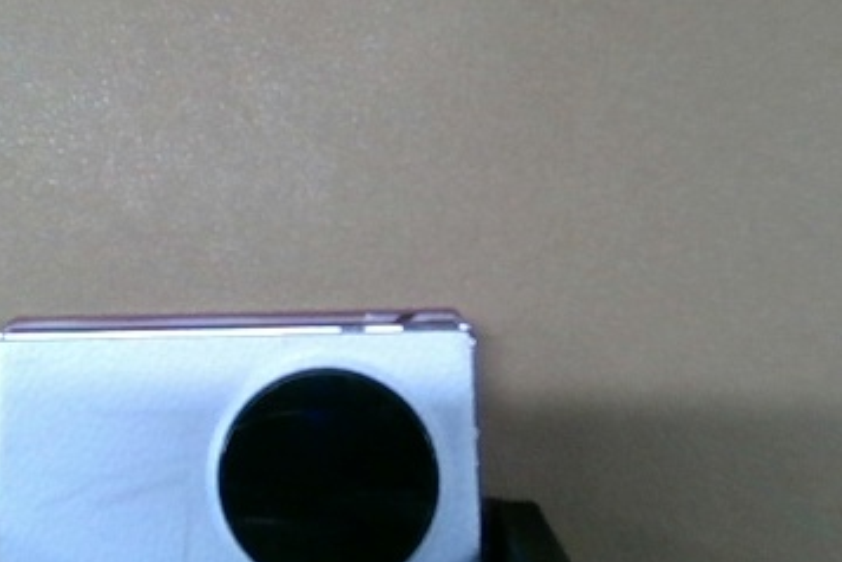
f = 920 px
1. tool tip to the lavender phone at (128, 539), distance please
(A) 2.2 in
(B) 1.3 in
B
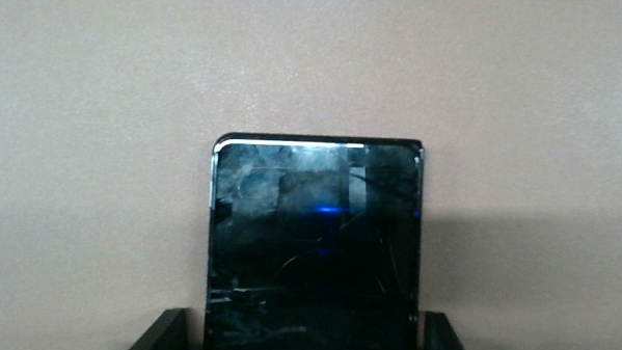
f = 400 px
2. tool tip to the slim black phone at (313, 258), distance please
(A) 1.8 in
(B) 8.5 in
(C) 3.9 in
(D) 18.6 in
A
